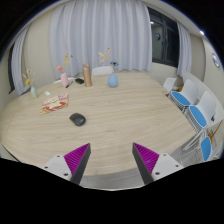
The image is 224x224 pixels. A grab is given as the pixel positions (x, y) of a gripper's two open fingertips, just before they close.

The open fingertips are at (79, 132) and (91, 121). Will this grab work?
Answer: No

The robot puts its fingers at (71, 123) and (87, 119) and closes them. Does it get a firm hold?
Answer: Yes

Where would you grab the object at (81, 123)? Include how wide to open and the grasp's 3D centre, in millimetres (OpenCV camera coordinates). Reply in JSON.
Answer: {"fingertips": [[72, 125], [84, 116]], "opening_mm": 86, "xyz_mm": [-174, 48, 436]}

